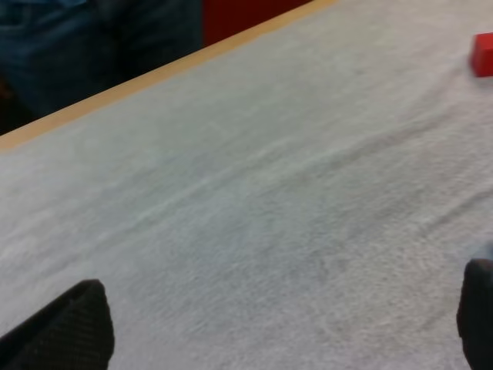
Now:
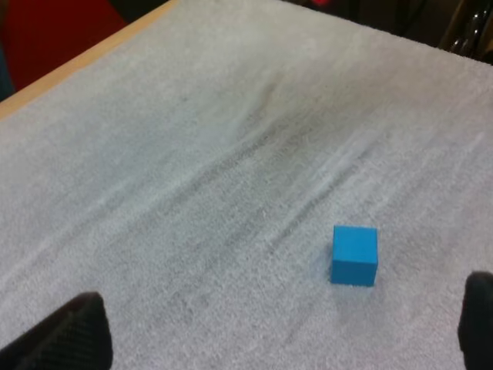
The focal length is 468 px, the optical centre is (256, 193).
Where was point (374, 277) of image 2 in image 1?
out of view
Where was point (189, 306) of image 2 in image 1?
[325, 267]
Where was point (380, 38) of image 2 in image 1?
out of view
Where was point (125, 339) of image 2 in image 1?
[260, 280]
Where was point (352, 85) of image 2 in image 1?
out of view
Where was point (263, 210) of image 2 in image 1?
[422, 192]
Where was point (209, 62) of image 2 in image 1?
[392, 40]
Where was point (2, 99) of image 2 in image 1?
[192, 53]
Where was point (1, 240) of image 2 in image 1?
[170, 170]
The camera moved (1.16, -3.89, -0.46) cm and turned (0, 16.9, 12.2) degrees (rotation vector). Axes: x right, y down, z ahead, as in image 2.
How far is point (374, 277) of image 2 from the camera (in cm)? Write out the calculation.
In image 1: out of view, so can't triangulate
Depth ≈ 42.2 cm
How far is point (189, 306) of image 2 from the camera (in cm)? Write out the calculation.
In image 1: (325, 267)
Lens distortion: small
Corrected for the turn = (325, 267) rotated by (0, -16.9, -12.2) degrees = (201, 265)
Shift in y = 265 - 306 = -41 px
Pixels from centre = 265 - 193 = 72 px
Depth = (focal length * move down - pixels from centre * move ahead) / shift = (468 * (-3.89) - 72 * (-0.46)) / (-41) = (-1820.52 - (-33.12)) / (-41) = -1787.4 / (-41) = 43.6 cm
